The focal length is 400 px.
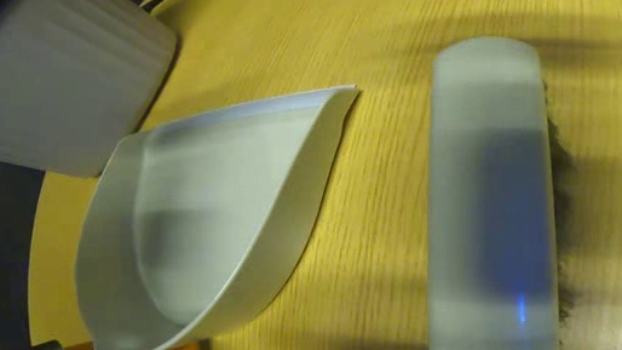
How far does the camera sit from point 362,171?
0.168 metres

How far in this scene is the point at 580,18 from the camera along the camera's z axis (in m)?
0.132

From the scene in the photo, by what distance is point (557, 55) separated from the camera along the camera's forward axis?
133 millimetres

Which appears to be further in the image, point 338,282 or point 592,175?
point 338,282

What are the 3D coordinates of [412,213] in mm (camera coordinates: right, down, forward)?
(40, 17, 148)

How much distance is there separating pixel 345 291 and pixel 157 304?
15.2 cm

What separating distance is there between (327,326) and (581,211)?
0.386 ft

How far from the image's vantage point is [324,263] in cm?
16.6

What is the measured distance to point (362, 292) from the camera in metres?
0.151

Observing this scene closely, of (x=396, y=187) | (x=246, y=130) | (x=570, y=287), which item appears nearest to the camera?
(x=570, y=287)

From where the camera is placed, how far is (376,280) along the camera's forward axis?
149 mm

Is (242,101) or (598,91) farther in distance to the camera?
(242,101)

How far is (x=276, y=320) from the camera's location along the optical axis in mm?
174

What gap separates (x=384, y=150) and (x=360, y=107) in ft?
0.099

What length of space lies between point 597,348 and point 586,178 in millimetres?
71

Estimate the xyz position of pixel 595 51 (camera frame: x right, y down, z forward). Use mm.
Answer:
(107, -68, 124)

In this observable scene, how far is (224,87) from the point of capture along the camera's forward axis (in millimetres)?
249

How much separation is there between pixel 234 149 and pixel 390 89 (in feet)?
0.319

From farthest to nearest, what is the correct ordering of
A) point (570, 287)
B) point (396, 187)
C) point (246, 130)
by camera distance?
point (246, 130) → point (396, 187) → point (570, 287)

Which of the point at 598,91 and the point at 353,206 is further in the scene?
the point at 353,206

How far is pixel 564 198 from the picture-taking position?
0.373ft

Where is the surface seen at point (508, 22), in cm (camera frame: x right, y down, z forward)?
(7.9, -8.5, 15.1)

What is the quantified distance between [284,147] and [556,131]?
0.129 metres
